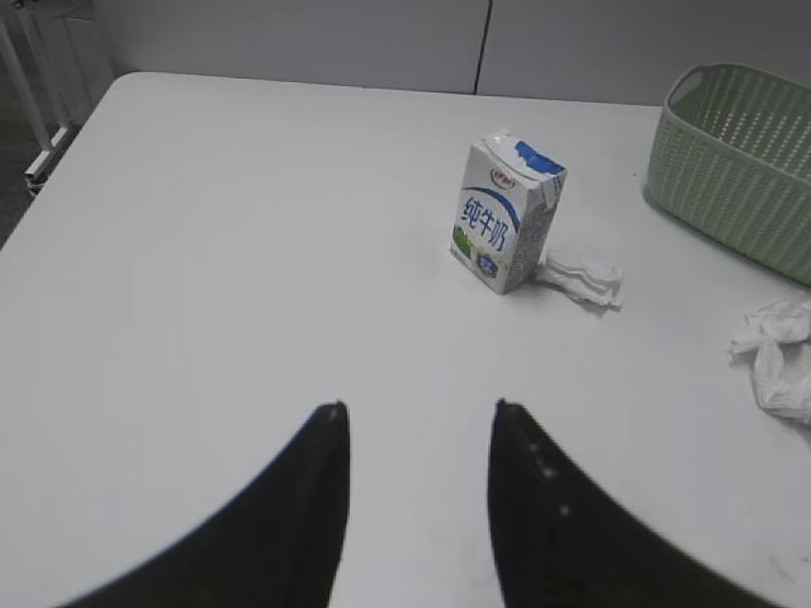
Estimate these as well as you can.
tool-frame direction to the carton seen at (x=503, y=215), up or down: Down.
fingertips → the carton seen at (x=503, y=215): 0.342 meters.
